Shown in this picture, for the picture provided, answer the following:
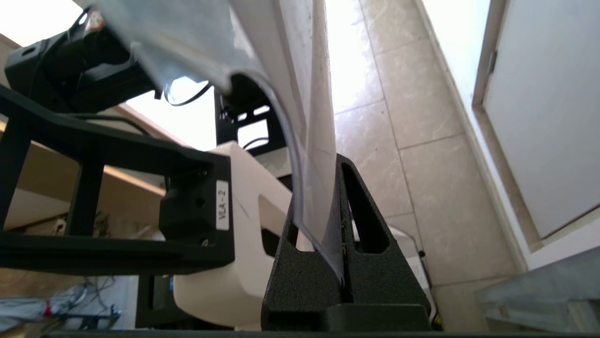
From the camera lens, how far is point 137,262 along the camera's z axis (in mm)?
195

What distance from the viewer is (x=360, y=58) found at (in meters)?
1.714

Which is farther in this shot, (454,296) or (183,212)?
(454,296)

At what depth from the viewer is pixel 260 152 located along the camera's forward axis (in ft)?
1.883

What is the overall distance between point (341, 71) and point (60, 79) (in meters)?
1.456

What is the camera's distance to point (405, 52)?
1.602m

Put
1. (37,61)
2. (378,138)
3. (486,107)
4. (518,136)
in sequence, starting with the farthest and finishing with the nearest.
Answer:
(378,138) > (486,107) > (518,136) > (37,61)

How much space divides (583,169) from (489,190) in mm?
587

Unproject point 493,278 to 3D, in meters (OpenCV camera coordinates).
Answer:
(0.699, 0.398, 1.084)

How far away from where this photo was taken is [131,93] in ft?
1.667

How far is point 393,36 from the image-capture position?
5.501 ft

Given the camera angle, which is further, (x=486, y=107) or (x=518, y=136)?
(x=486, y=107)

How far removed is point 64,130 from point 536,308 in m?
0.555

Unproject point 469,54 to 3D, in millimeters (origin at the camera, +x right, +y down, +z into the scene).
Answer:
(580, -388, 1031)

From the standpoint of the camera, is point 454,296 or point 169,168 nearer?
point 169,168

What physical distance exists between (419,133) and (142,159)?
1.355m

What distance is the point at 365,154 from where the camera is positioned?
1476 mm

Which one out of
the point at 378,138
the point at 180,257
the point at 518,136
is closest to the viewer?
the point at 180,257

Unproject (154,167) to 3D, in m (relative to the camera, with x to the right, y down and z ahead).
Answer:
(-0.118, 0.000, 0.247)

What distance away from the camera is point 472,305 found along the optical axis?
1.078 metres

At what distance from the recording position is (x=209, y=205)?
0.239 meters

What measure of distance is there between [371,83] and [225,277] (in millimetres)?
1548

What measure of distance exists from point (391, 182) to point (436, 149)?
0.242 m
